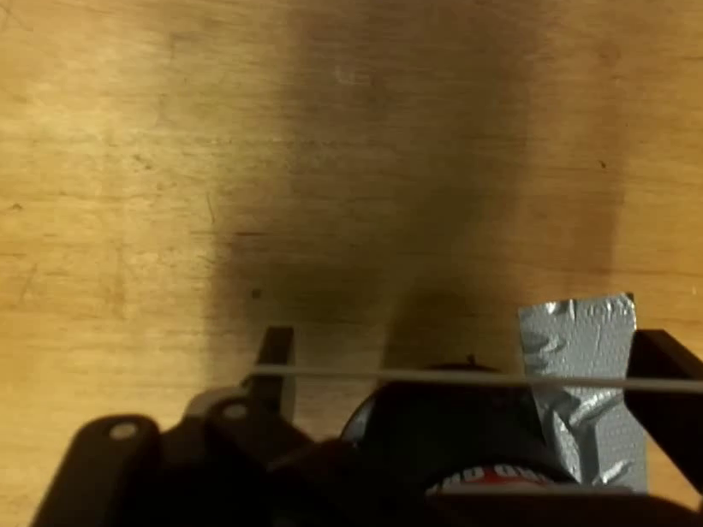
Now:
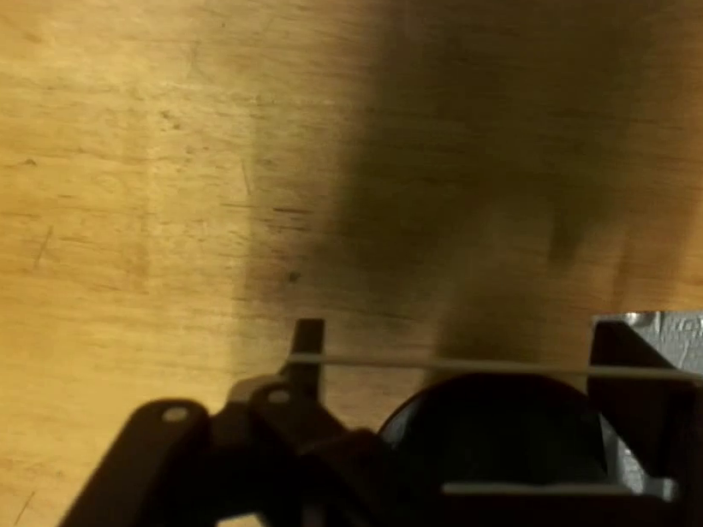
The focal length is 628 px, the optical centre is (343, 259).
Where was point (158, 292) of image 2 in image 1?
[135, 316]
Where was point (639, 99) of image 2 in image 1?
[531, 122]
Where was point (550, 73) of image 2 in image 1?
[457, 105]
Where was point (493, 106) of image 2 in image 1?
[415, 134]
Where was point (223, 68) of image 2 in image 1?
[186, 116]
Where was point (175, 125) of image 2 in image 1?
[147, 166]
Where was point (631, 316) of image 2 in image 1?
[549, 306]
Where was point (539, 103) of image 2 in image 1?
[452, 129]
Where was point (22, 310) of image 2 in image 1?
[8, 343]
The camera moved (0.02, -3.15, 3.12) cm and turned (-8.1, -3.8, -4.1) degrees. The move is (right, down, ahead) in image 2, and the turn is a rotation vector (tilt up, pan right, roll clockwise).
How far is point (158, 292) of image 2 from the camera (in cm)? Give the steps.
In image 1: (135, 316)
Lens distortion: small
Corrected for the turn = (135, 316) rotated by (8.1, 3.8, 4.1) degrees = (180, 214)
Parallax in y = 214 − 292 = -78 px
Pixels from centre = 214 − 259 = -45 px
Depth = (focal length × move down − pixels from centre × move ahead) / parallax = (628 × (-3.15) − (-45) × 3.12) / (-78) = (-1978.2 − (-140.4)) / (-78) = -1837.8 / (-78) = 23.6 cm
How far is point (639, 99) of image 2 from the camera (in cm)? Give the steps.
In image 1: (531, 122)
Lens distortion: small
Corrected for the turn = (531, 122) rotated by (8.1, 3.8, 4.1) degrees = (600, 37)
Parallax in y = 37 − 99 = -62 px
Pixels from centre = 37 − 259 = -222 px
Depth = (focal length × move down − pixels from centre × move ahead) / parallax = (628 × (-3.15) − (-222) × 3.12) / (-62) = (-1978.2 − (-692.64)) / (-62) = -1285.56 / (-62) = 20.7 cm
